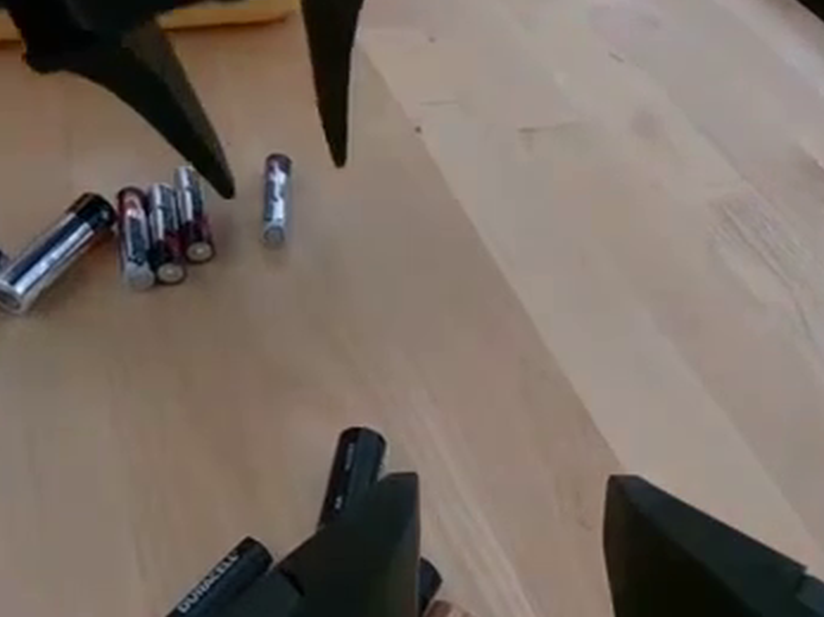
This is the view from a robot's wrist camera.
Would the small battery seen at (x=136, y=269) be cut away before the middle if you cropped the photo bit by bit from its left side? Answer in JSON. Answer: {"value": "yes"}
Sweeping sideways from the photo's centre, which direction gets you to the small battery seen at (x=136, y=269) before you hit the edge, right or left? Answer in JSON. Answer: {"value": "left"}
